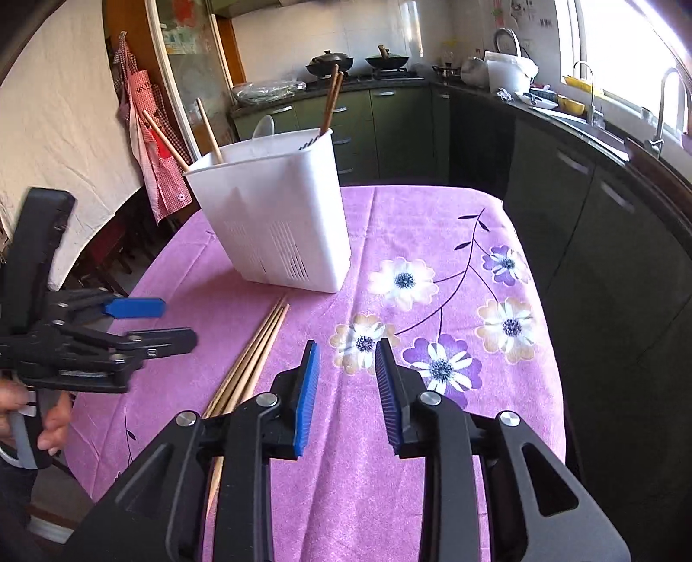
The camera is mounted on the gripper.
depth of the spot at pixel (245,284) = 12.6 inches
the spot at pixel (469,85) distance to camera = 39.9 inches
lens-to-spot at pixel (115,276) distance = 69.2 inches
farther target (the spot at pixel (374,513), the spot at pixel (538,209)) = the spot at pixel (538,209)
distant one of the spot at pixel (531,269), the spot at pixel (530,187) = the spot at pixel (531,269)
